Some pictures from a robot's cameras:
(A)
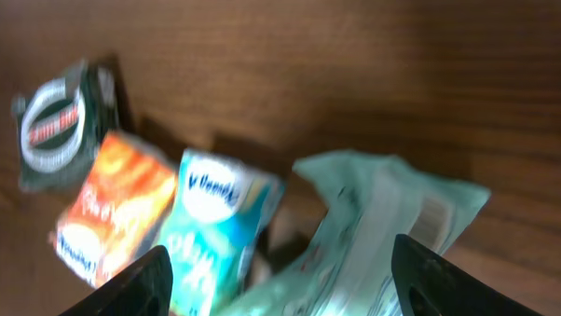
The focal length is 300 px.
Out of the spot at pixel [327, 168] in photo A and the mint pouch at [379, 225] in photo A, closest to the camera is the mint pouch at [379, 225] in photo A.
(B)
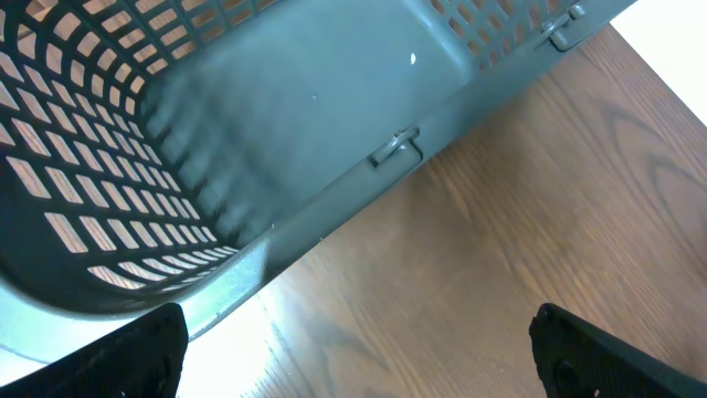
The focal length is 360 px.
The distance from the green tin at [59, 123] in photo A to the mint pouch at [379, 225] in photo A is 0.189 meters.
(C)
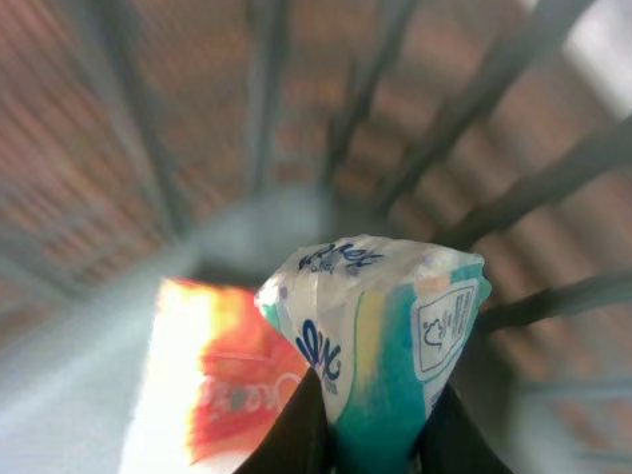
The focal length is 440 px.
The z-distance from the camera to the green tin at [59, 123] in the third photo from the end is 0.179 meters.
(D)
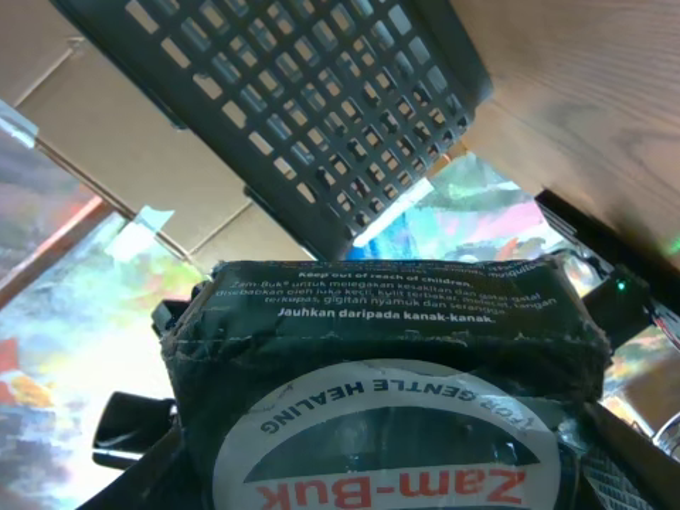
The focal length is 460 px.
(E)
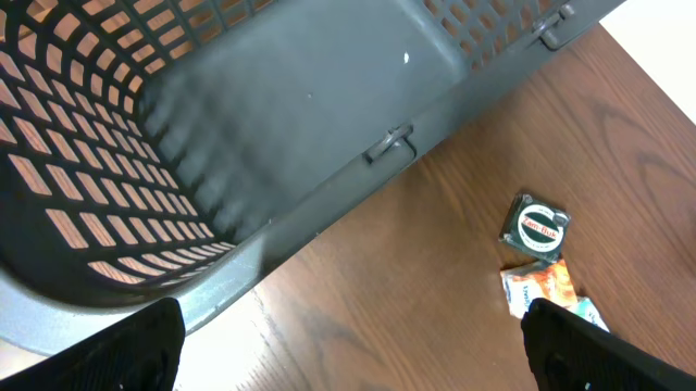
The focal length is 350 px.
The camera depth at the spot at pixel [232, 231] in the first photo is 0.134 meters.
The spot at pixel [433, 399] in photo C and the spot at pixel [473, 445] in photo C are 0.012 meters apart.
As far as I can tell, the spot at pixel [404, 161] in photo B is 0.152 meters from the camera.
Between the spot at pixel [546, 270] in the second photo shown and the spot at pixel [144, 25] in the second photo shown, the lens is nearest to the spot at pixel [144, 25] in the second photo shown.
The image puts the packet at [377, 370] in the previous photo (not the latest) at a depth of 0.065 meters.
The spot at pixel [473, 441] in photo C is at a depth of 0.060 meters.
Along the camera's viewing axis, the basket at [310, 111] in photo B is 0.443 meters out.
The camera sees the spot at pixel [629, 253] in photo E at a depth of 0.447 meters.
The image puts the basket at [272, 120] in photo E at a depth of 0.409 meters.
